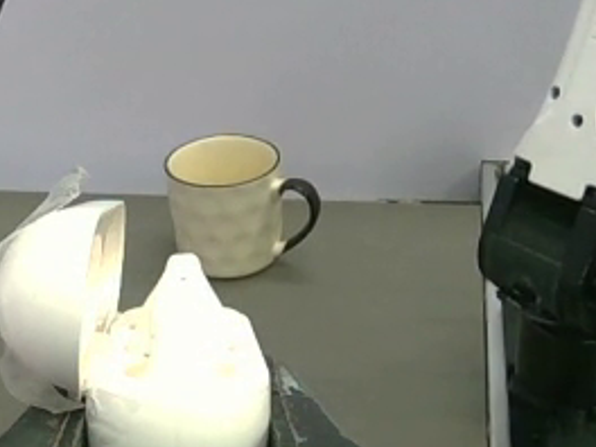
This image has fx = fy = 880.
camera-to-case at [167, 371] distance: 10.6 cm.
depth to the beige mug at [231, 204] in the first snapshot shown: 65.7 cm.
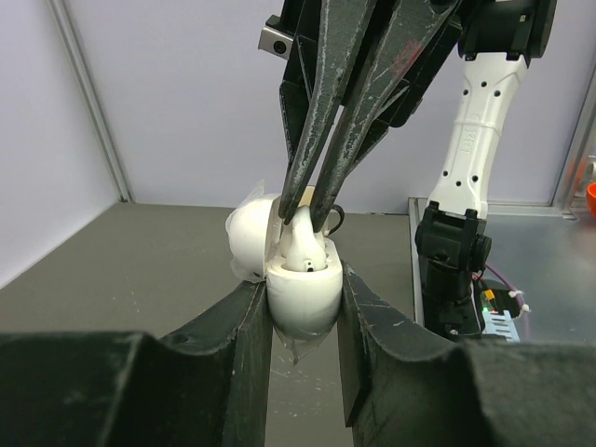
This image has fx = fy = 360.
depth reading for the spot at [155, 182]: 94.0 cm.
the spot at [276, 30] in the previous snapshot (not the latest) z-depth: 79.9 cm.
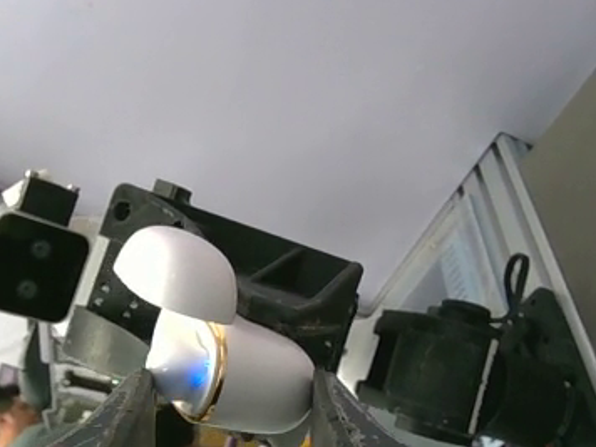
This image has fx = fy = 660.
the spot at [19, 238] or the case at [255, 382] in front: The case at [255, 382].
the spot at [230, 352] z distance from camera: 13.9 cm.
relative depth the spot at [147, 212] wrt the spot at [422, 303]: -48.5 cm.
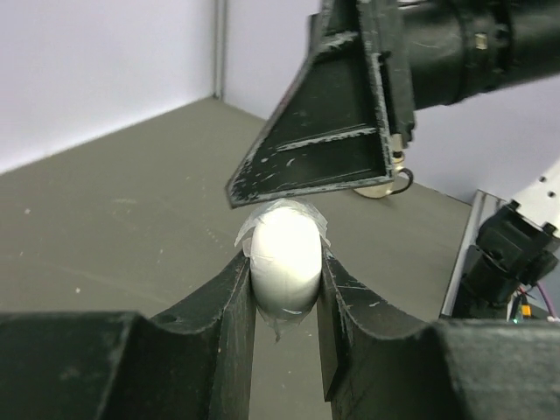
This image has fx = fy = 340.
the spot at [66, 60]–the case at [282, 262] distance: 70.3 cm.
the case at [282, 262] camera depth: 10.6 cm.
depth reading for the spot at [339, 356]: 7.4 cm.
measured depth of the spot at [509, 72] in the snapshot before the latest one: 64.3 cm.
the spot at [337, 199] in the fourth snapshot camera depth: 65.4 cm.
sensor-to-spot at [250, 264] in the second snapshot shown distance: 11.2 cm.
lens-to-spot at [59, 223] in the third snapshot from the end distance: 78.8 cm.
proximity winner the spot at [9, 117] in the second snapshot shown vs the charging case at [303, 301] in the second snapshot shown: The charging case at [303, 301] in the second snapshot shown.
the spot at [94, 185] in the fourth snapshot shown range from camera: 58.2 cm.
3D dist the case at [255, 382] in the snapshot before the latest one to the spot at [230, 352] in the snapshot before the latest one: 0.9 cm.
